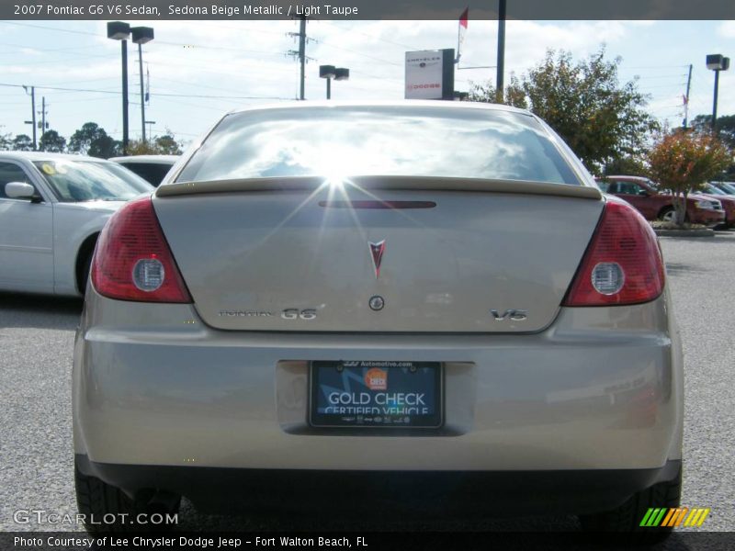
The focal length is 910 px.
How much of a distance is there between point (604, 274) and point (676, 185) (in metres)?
23.1

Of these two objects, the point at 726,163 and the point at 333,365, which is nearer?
the point at 333,365

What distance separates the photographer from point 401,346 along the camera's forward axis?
2.46 m

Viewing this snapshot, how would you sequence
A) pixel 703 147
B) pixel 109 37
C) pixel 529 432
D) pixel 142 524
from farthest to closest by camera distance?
pixel 109 37
pixel 703 147
pixel 142 524
pixel 529 432

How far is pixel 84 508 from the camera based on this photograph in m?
2.87

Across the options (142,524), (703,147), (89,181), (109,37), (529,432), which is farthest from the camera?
(109,37)

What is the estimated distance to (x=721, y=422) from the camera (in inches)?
186

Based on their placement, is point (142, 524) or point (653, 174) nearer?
point (142, 524)

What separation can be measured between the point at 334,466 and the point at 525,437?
0.52 m

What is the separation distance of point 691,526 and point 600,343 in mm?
1146

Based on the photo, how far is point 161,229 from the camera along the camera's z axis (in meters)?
2.61

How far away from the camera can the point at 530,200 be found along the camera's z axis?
2588mm

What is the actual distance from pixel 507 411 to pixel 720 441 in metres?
2.38

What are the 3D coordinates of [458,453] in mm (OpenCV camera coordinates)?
(244, 475, 2422)

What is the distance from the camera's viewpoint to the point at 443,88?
33.1 metres

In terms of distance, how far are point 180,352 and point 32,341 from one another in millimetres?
5110

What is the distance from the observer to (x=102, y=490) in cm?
283

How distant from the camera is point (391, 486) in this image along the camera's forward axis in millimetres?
2453

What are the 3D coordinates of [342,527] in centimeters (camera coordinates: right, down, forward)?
(-9, 90, 322)

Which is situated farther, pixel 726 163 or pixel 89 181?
pixel 726 163

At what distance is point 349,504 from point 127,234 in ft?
3.29

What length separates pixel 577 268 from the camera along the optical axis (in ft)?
8.38

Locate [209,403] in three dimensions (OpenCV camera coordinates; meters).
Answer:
(-0.43, 0.35, 2.44)
